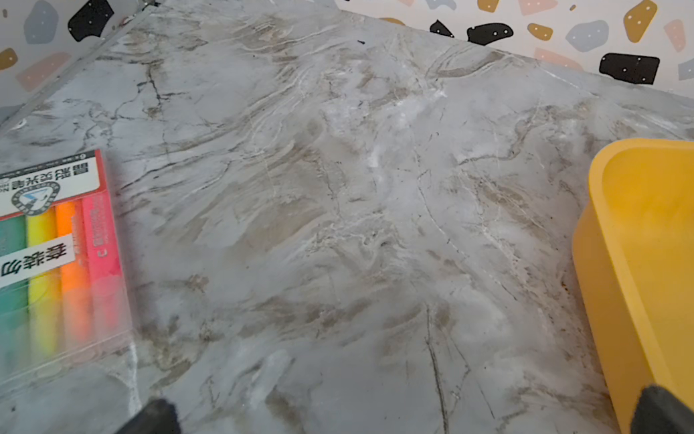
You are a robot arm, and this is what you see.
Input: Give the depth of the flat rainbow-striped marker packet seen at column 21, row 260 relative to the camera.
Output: 272 millimeters
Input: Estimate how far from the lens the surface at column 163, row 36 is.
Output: 418 millimeters
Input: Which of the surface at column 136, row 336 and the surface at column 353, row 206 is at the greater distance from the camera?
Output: the surface at column 353, row 206
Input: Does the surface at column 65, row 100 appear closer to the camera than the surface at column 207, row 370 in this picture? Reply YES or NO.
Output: NO
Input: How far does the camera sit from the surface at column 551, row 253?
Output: 293 millimeters
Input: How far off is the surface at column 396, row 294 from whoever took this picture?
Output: 277 millimeters
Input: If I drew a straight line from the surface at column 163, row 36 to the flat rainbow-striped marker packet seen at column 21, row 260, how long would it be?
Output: 228 millimeters
